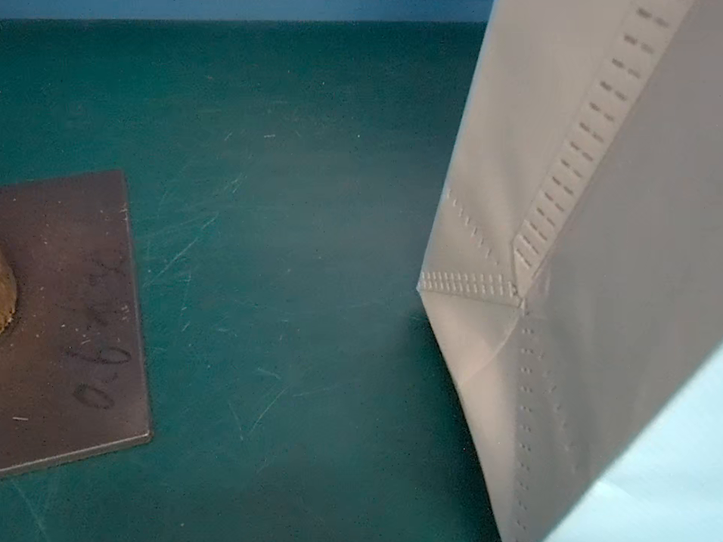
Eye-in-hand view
**what depth is the spot at (x=86, y=531) at**
0.142 meters

**What is the Euclidean distance between the spot at (x=43, y=174) and the spot at (x=324, y=370)?**
0.166 meters

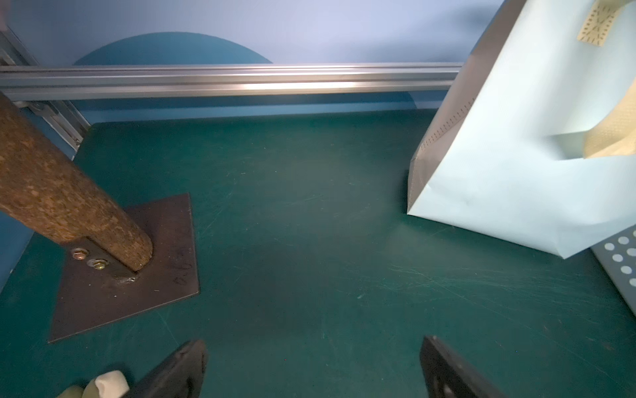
**what depth is the spot at (x=519, y=353) at**
0.232 meters

**What is the Euclidean distance between the spot at (x=57, y=337) and the spot at (x=139, y=252)?**
0.098 meters

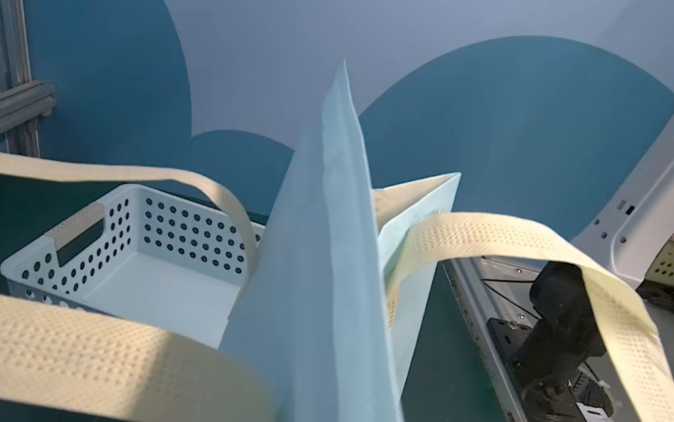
**what depth is the spot at (x=132, y=6) at**
0.642 meters

**What is the Euclidean distance between the spot at (x=506, y=378) and the spot at (x=650, y=62)?**
0.481 meters

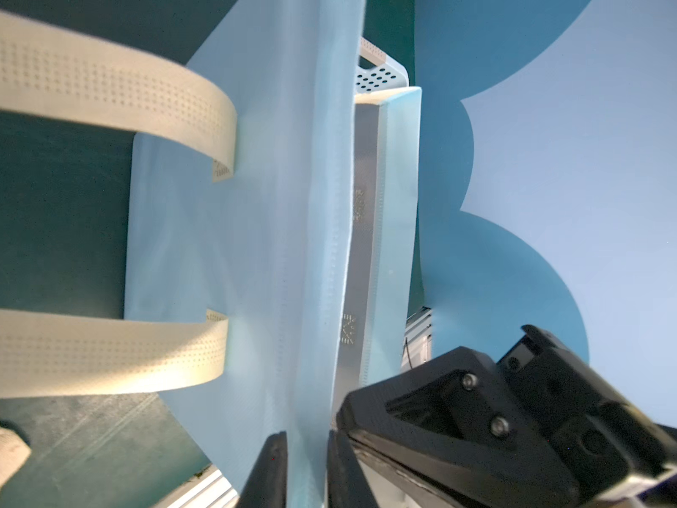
**what depth is the spot at (x=490, y=88) at**
0.600 meters

**What is the Euclidean distance between the spot at (x=631, y=119) and the spot at (x=350, y=110)?**
0.626 meters

